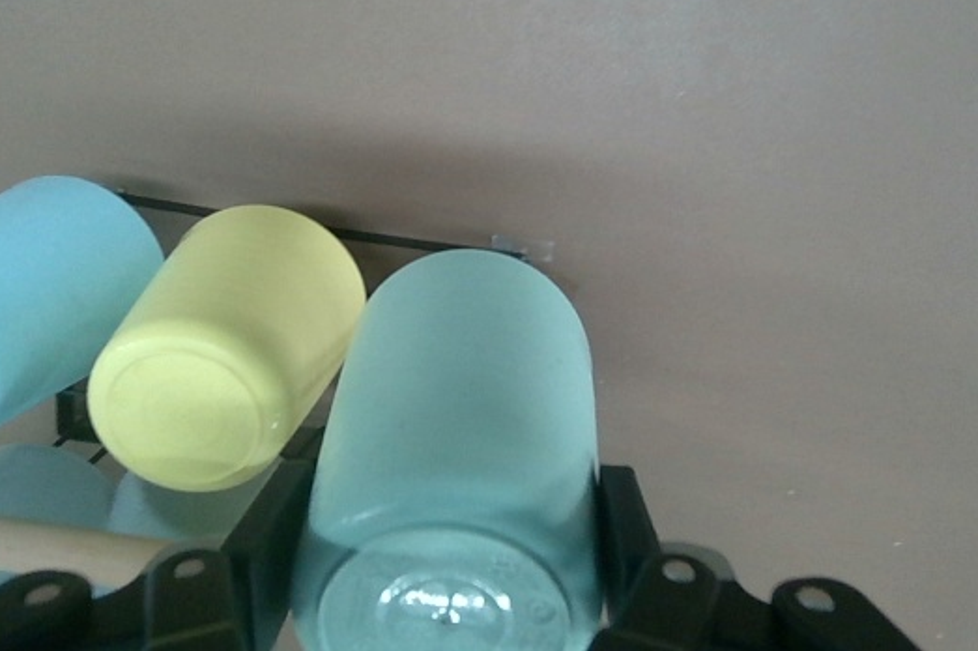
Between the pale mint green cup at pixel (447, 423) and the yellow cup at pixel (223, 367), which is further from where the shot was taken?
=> the yellow cup
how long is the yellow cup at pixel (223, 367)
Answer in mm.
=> ~97 mm
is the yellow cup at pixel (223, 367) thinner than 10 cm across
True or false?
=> true
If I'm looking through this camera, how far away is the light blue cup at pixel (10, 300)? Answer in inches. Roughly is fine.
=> ~9 in
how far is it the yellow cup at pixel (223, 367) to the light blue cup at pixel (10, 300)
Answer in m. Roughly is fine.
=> ~0.07 m
